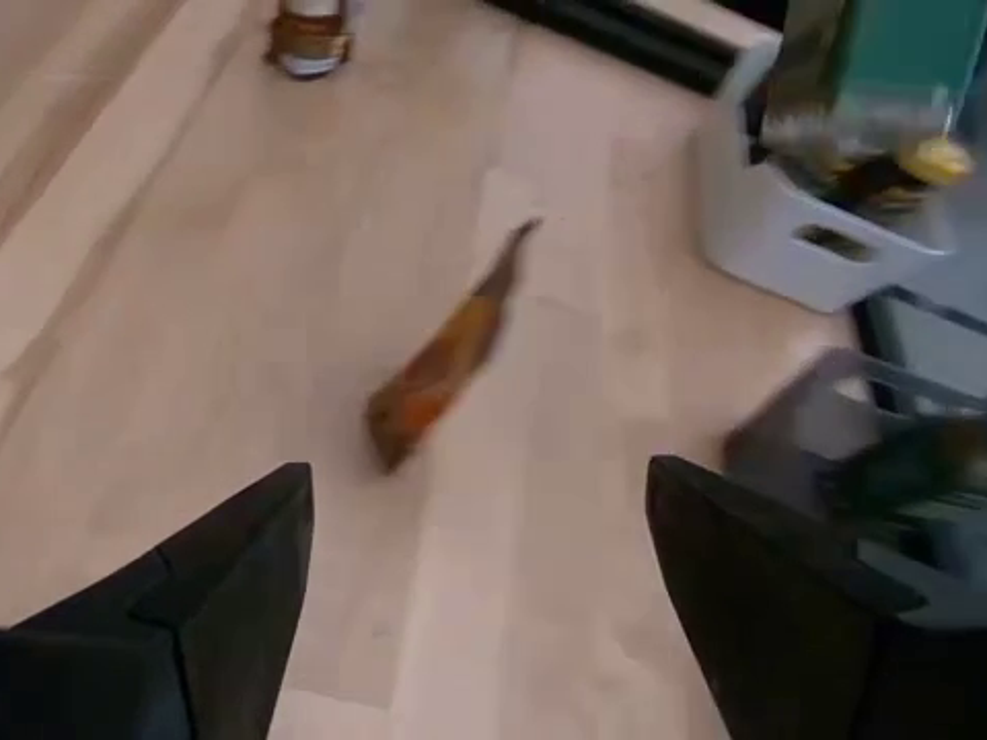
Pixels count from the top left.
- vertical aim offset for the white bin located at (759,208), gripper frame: 0.004 m up.
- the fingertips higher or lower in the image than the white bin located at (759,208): Lower.
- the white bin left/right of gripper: Right.
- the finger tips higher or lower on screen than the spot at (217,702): Higher.
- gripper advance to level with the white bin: 0.352 m.
